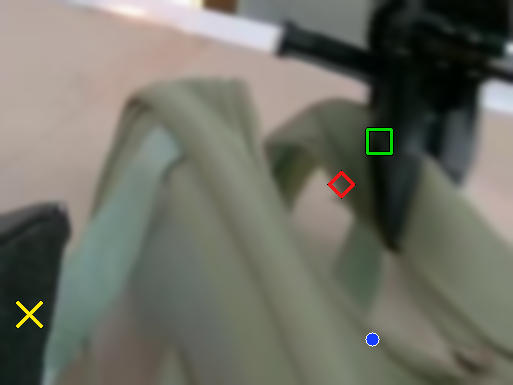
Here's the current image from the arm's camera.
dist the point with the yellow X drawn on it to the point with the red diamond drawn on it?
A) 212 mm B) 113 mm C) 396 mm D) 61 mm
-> A
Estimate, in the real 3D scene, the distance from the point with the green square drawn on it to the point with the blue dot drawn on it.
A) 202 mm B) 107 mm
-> B
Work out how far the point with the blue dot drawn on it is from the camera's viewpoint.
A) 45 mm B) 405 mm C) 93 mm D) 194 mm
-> D
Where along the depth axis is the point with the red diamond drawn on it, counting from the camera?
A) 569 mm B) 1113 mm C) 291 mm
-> C
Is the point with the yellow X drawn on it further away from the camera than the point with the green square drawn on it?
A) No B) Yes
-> A
